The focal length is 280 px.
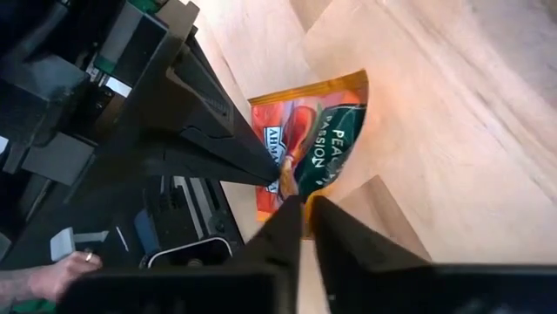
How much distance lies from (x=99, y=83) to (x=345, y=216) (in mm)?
88

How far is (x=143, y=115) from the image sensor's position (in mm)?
98

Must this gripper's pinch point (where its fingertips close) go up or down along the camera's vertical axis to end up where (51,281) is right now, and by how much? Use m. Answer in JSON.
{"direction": "down", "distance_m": 0.031}

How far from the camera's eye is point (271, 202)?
0.139m

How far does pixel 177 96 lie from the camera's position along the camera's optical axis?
101mm

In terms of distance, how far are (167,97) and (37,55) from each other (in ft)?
0.122

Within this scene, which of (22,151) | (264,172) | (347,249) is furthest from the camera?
(264,172)

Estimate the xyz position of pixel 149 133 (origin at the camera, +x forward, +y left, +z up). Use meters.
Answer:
(0.105, 0.051, 0.009)

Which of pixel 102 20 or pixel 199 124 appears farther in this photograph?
pixel 199 124

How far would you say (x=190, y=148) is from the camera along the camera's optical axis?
115 millimetres

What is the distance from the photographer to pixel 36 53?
0.271 feet

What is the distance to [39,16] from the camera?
3.11 inches

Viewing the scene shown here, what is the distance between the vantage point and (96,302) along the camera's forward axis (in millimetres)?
34

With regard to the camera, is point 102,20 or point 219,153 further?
point 219,153

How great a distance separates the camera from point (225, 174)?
12.4 cm

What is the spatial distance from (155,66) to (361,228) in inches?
3.09

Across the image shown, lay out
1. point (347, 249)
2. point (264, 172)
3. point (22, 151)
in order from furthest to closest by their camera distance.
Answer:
point (264, 172) > point (22, 151) > point (347, 249)

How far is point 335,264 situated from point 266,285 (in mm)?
51

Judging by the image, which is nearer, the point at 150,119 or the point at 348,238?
the point at 348,238

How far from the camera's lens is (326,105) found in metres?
0.122

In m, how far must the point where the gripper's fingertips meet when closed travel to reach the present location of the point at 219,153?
0.043

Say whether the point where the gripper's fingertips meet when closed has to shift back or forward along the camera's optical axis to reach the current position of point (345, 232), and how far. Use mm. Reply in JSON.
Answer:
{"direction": "back", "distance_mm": 35}

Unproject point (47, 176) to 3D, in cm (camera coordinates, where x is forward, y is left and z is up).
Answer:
(9.6, 8.2, -0.7)

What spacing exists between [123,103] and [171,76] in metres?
0.018

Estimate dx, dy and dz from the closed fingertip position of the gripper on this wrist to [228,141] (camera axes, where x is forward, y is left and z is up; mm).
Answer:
(7, 34, 25)

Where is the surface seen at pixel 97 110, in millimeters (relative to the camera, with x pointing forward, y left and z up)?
(90, 60, 15)
